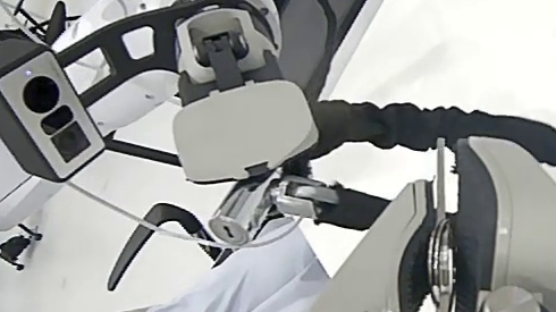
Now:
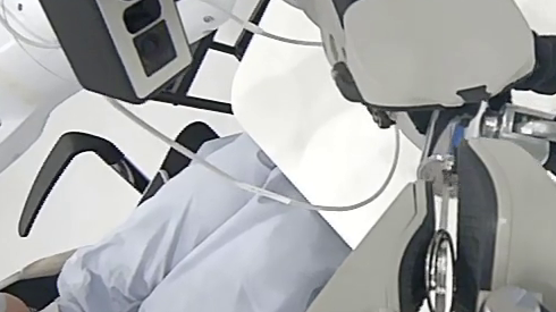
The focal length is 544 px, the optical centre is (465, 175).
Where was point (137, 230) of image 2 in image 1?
[201, 295]
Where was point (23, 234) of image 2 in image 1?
[110, 288]
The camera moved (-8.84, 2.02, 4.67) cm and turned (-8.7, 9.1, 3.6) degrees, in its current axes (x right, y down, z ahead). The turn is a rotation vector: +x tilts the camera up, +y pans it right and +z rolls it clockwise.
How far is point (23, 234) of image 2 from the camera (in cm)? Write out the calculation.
Match in image 1: (110, 288)
Lens distortion: too large to triangulate
Estimated depth ≈ 93.8 cm
